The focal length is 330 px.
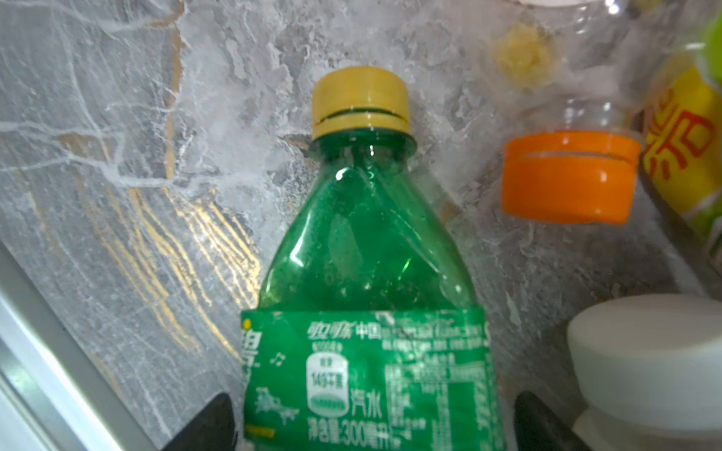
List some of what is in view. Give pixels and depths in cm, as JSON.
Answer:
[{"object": "green bottle", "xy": [368, 291], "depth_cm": 8.4}]

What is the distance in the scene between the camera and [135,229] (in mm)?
118

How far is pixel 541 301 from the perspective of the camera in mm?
116

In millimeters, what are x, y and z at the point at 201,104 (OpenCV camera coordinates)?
(-56, -40, 118)

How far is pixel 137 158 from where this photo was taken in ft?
0.39

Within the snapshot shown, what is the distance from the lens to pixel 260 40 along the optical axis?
0.12 m

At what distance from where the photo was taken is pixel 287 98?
118 millimetres

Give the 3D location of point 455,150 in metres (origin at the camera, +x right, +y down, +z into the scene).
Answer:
(0.033, -0.025, 0.117)

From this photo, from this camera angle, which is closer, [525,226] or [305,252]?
[305,252]

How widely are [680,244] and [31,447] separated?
0.780 feet

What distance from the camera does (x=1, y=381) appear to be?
0.12 metres

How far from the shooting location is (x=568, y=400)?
0.12 metres

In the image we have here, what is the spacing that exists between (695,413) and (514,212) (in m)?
0.06

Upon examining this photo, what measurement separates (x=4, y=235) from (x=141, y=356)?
61 mm

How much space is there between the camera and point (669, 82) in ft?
0.29

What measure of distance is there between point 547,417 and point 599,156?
6.0cm
